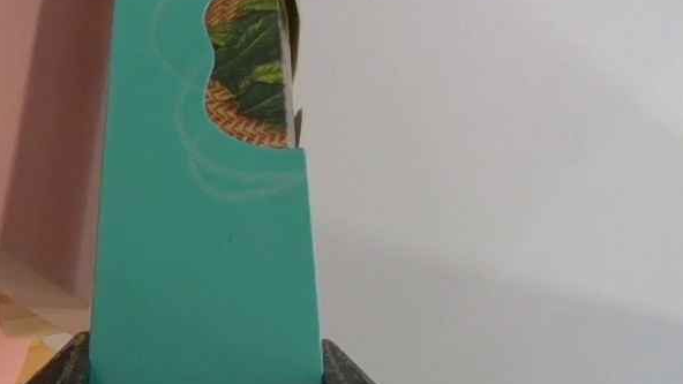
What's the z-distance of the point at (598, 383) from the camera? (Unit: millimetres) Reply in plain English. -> The distance from the camera to the point at (598, 383) is 796 millimetres.
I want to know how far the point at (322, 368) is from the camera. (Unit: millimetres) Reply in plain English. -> From the viewpoint of this photo, the point at (322, 368) is 123 millimetres away.
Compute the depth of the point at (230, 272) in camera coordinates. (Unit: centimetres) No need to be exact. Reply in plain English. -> The estimated depth of the point at (230, 272) from the camera is 13 centimetres.
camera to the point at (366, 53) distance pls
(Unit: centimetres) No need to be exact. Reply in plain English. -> Along the camera's viewing axis, the point at (366, 53) is 44 centimetres out.
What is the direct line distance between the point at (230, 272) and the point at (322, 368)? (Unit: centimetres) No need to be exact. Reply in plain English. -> The 3D distance between the point at (230, 272) and the point at (322, 368) comes to 2 centimetres.
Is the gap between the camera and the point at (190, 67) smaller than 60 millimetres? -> No
